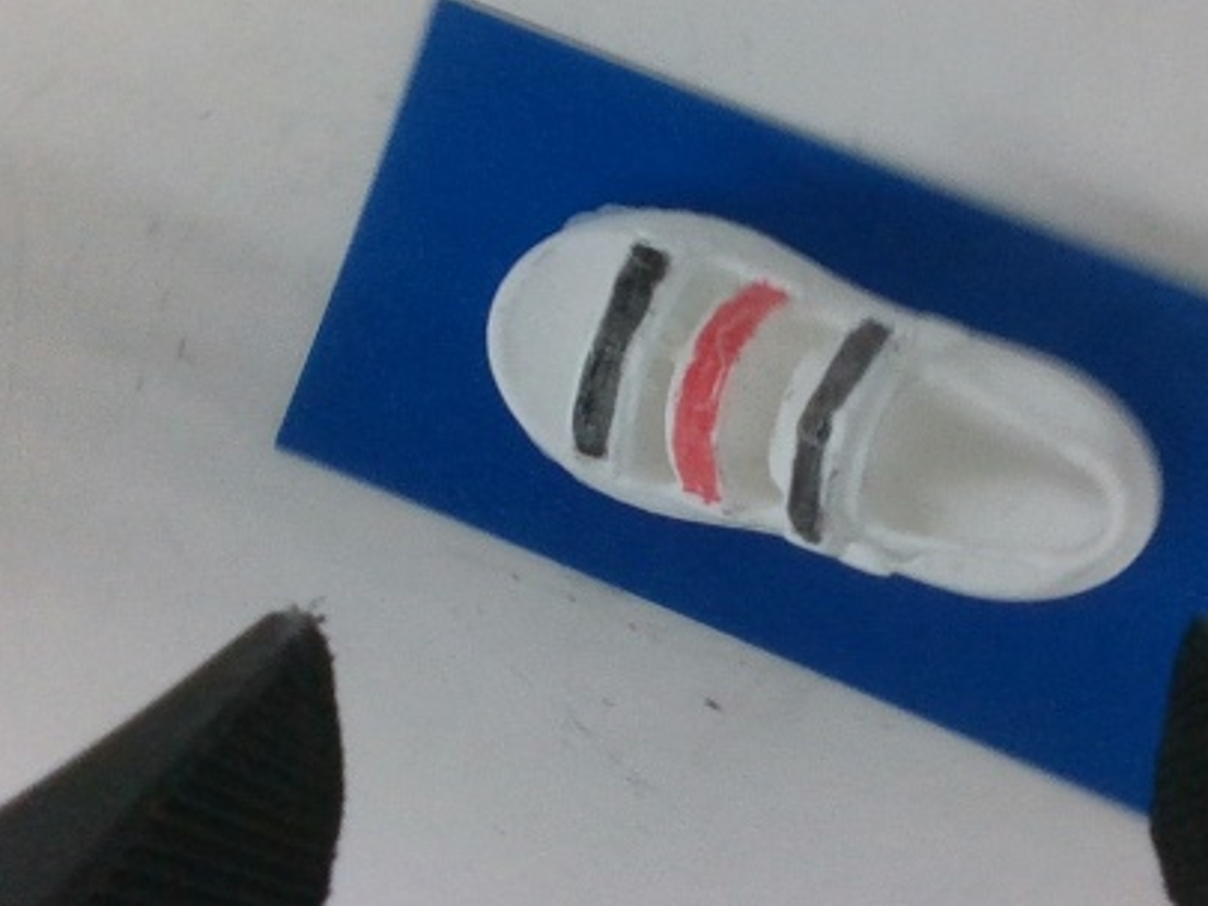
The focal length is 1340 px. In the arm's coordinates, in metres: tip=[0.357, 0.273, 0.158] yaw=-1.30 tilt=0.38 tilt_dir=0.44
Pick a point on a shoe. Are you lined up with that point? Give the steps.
Shoe: pixel (806, 415)
Going straight down, the gripper lands at: (750, 562)
Offset right in the image ~ 0.010 m
Offset up in the image ~ 0.028 m
Image right, in the arm's axes = (cos(yaw), sin(yaw)) = (cos(-1.30), sin(-1.30)) = (0.267, -0.964)
Image up, in the arm's axes = (-sin(yaw), cos(yaw)) = (0.964, 0.267)
Move = offset right * image right + offset up * image up = 0.010 * (0.267, -0.964) + 0.028 * (0.964, 0.267) = (0.030, -0.002) m
New position = tip + move = (0.357, 0.273) + (0.030, -0.002) = (0.387, 0.271) m
Distance to move = sqrt(0.030**2 + (-0.002)**2) = 0.030 m
Lined up (within 0.02 m)? 0.030 >= 0.02, so no
